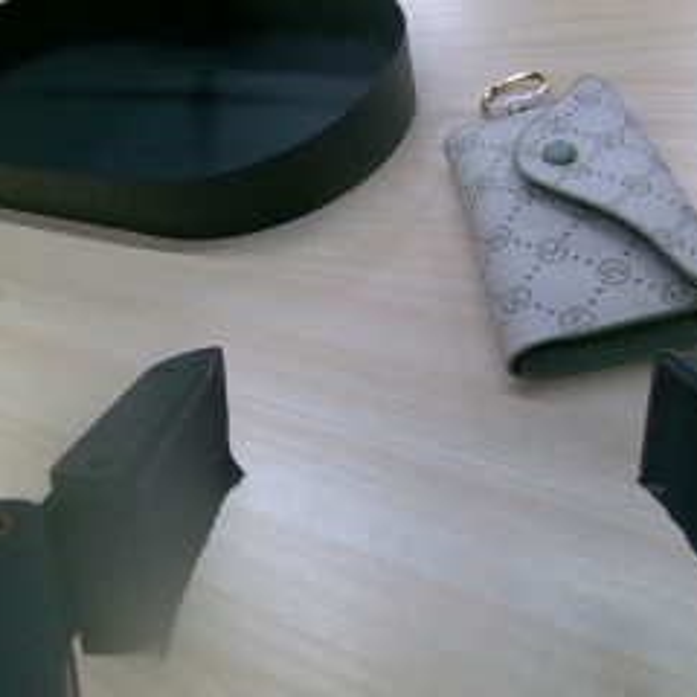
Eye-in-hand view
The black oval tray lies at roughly three hundred four millimetres from the camera.
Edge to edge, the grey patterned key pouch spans sixty-two millimetres.
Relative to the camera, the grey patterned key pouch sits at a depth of one hundred seventy millimetres.
